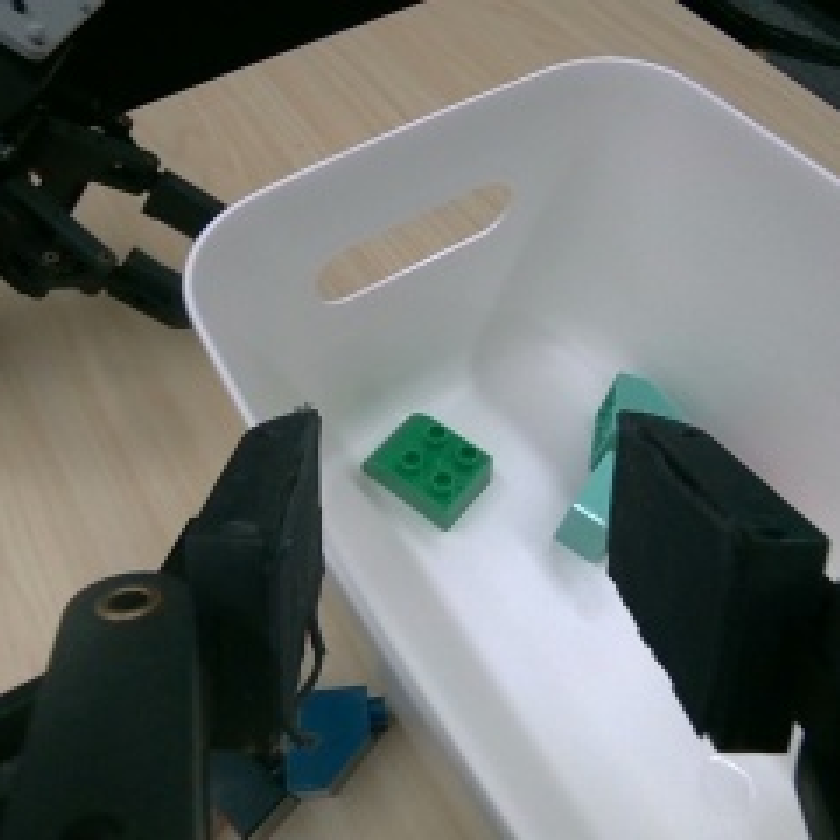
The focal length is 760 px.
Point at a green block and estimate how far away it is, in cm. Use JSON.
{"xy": [425, 463], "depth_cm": 31.6}
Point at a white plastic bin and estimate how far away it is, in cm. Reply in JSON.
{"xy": [684, 264], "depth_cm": 28.5}
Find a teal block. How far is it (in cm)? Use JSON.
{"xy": [586, 523], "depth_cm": 29.4}
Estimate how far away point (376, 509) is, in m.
0.322
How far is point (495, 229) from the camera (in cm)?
29.8
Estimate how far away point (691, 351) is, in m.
0.303
